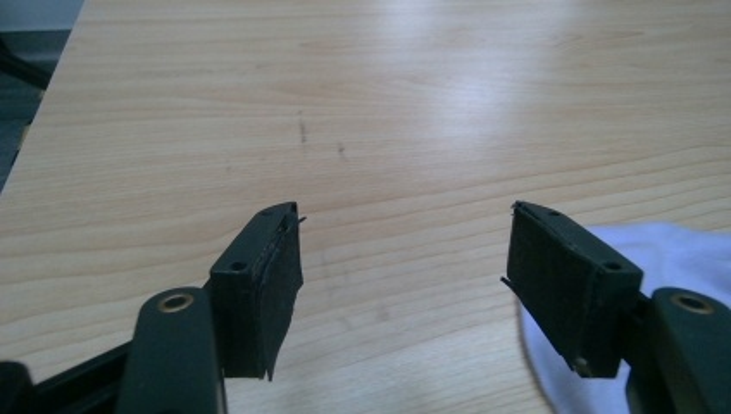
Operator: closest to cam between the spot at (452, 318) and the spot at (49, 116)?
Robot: The spot at (452, 318)
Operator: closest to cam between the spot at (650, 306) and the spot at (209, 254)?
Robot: The spot at (650, 306)
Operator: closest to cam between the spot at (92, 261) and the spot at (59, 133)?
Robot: The spot at (92, 261)
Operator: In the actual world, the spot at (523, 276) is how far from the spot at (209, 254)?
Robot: About 13.4 centimetres
